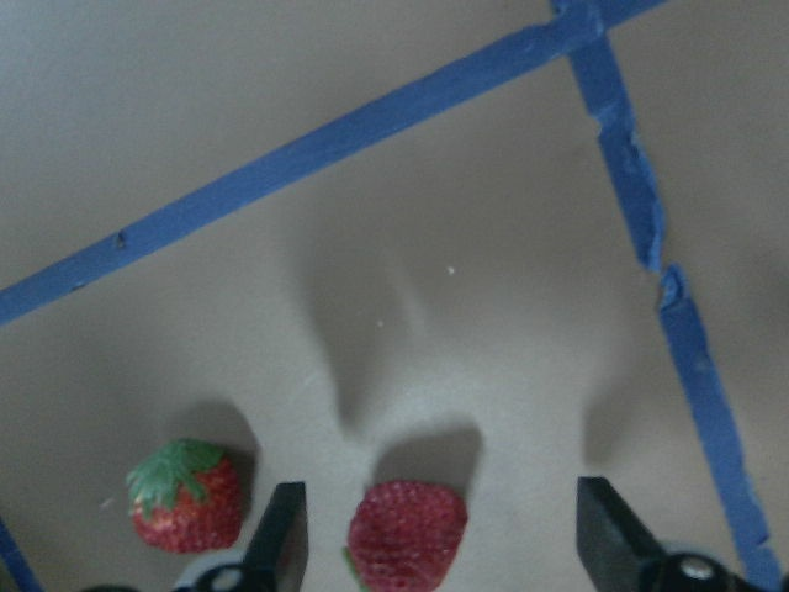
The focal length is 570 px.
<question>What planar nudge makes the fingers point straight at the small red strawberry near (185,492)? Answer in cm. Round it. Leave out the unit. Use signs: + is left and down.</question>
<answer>7, 0</answer>
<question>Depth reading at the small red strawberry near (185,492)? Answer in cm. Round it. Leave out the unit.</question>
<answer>16</answer>
